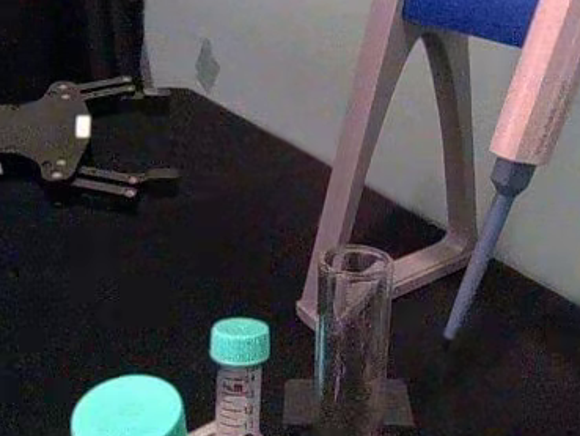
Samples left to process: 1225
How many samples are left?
1225 samples
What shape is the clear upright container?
Cylindrical
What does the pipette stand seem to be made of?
Light-coloured plastic
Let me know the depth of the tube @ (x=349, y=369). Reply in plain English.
13.7 centimetres from the camera.
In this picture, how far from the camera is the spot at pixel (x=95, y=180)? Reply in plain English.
36.2 centimetres or so.
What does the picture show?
A black tabletop holds two turquoise-capped containers, a clear upright cylinder, a pale stand with a pipette hanging from it, and a dark robotic gripper at the left.
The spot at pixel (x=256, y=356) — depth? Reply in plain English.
Its depth is about 22.4 centimetres.
